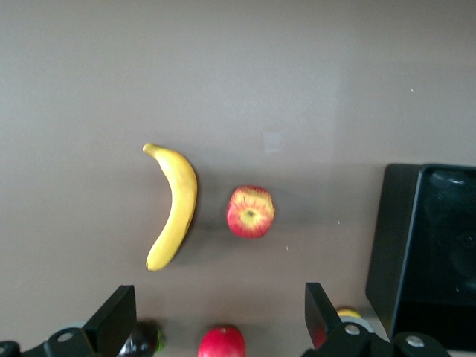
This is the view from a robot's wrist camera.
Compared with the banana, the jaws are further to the right in the image.
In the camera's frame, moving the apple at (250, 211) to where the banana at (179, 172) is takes 9.9 centimeters left, 5.3 centimeters up and 2.0 centimeters forward.
